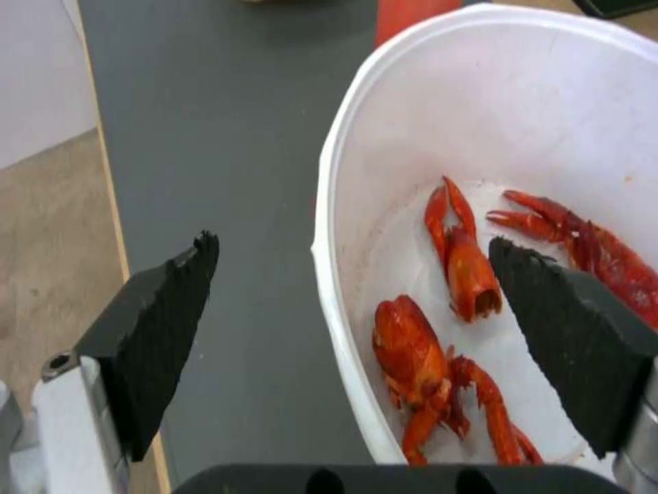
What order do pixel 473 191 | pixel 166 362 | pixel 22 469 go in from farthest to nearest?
pixel 473 191, pixel 166 362, pixel 22 469

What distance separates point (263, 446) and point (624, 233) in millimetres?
238

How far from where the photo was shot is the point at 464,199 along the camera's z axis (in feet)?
0.789

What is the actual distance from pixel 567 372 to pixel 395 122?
0.137m

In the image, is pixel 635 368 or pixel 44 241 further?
pixel 44 241

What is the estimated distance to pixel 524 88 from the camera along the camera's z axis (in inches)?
7.96

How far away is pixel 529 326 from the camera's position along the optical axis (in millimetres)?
105

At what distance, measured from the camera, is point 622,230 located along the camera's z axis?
0.207 metres

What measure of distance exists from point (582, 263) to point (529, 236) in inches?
1.32

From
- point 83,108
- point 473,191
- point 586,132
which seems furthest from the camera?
point 83,108

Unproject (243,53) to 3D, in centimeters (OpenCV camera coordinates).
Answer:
(-8.0, -13.5, 30.7)

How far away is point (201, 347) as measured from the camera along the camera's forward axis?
0.197 metres

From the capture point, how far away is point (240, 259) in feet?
0.729

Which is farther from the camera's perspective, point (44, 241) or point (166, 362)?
point (44, 241)

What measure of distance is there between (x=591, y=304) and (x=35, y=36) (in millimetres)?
1438

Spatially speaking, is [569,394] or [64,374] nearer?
[64,374]

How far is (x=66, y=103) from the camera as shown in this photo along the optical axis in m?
1.161

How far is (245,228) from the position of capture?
232 millimetres

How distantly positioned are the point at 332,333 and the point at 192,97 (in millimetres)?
238

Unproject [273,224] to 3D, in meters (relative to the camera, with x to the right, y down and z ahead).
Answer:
(-0.040, -0.012, 0.234)

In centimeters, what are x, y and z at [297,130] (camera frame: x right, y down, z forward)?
(-2.6, -7.1, 27.1)

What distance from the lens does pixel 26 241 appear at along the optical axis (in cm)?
104.5

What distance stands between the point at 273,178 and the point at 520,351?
18.9 cm
